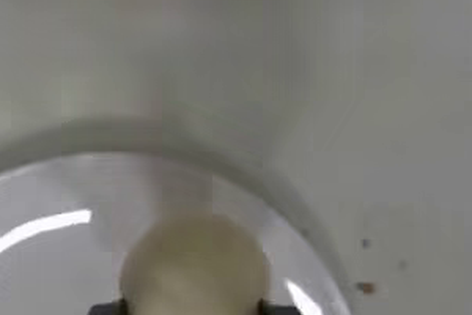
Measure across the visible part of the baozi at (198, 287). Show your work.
True span ~ 6.5 cm
Edges: (120, 287), (268, 287)
Span in the image = 268 - 120 = 148 px
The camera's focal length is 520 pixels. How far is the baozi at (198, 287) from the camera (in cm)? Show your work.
Distance from the camera = focal length * true span / span in the image = 520 * 6.5 / 148 = 22.8 cm
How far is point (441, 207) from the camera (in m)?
0.38
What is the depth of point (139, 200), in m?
0.31
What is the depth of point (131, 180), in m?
0.31
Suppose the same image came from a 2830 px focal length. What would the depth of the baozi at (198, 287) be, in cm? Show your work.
Distance from the camera = focal length * true span / span in the image = 2830 * 6.5 / 148 = 124.3 cm
